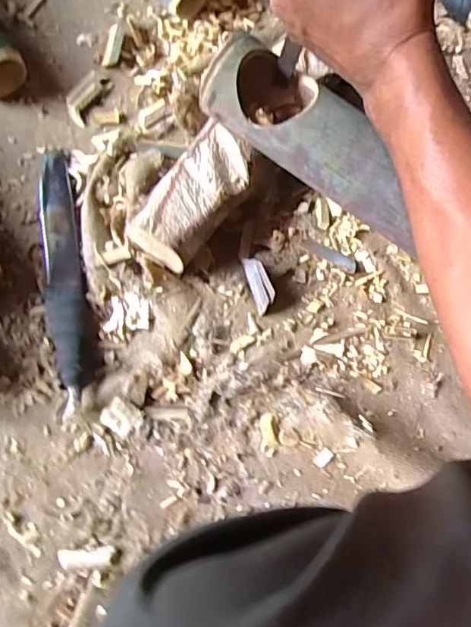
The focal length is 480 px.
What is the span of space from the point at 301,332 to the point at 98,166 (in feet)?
0.90

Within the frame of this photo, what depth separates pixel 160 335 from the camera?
48.2 cm

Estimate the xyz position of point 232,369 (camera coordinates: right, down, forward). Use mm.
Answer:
(-3, 56, 470)

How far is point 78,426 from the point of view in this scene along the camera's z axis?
463 millimetres

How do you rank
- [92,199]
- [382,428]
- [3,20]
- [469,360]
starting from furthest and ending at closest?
[3,20] > [92,199] > [382,428] > [469,360]

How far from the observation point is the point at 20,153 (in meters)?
0.53

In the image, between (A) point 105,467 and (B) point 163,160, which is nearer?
(A) point 105,467

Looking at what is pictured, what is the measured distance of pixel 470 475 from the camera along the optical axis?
9.07 inches

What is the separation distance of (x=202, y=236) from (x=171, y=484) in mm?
239

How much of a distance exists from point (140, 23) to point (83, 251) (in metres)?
0.28

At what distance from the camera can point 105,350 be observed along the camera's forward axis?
478 millimetres

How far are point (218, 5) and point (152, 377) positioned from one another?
0.43m

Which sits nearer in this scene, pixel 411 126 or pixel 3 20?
pixel 411 126

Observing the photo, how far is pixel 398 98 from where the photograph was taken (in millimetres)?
278

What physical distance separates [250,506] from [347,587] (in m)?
0.33

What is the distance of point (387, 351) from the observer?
48.3 centimetres

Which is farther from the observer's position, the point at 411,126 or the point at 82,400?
the point at 82,400

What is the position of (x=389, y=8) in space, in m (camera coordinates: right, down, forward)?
(0.086, -0.170, 0.272)

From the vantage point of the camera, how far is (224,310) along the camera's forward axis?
1.605ft

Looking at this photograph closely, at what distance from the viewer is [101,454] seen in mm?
458

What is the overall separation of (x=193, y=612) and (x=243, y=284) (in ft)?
1.25

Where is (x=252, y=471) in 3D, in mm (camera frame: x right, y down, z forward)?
(16, 153, 457)

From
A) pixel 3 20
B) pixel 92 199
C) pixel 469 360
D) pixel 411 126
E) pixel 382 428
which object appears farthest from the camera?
pixel 3 20
